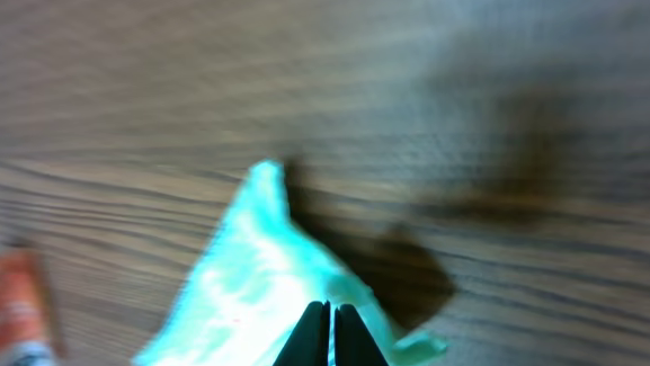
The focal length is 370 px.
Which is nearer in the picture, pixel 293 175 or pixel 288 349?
pixel 288 349

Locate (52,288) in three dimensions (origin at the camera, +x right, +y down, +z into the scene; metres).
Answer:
(-0.152, 0.059, 0.206)

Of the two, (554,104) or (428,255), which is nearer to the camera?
(554,104)

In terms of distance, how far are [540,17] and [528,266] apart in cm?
7.0

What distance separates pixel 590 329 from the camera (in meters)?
0.104

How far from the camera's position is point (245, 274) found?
139 mm

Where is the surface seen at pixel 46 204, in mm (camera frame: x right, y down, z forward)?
(-143, 11, 189)

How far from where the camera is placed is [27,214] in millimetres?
198

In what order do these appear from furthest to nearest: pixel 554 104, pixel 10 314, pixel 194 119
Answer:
pixel 10 314, pixel 194 119, pixel 554 104

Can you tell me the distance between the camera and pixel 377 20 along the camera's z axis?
0.354ft

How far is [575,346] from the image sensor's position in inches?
4.22

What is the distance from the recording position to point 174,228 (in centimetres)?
15.9

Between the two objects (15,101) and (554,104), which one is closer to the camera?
(554,104)

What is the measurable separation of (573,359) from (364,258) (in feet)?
0.233

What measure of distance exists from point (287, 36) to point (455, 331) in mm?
113

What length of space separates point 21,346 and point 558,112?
10.69 inches

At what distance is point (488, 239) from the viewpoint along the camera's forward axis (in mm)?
110

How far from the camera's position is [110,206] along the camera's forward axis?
171 millimetres

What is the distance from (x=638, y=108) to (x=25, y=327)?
0.284 m

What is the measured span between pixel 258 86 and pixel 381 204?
0.059 meters

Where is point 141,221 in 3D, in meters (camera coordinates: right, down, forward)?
(-0.082, 0.017, 0.166)

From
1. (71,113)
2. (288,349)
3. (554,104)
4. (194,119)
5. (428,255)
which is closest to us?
(288,349)

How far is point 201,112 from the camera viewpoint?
14.0cm
